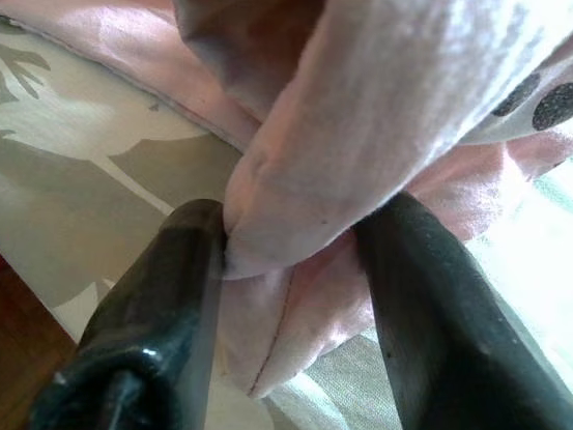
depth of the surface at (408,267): 68 mm
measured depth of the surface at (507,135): 96 mm
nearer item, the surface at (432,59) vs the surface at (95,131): The surface at (432,59)
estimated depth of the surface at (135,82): 117 mm
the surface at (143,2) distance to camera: 114 mm
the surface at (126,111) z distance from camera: 118 mm
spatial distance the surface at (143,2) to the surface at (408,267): 103 mm
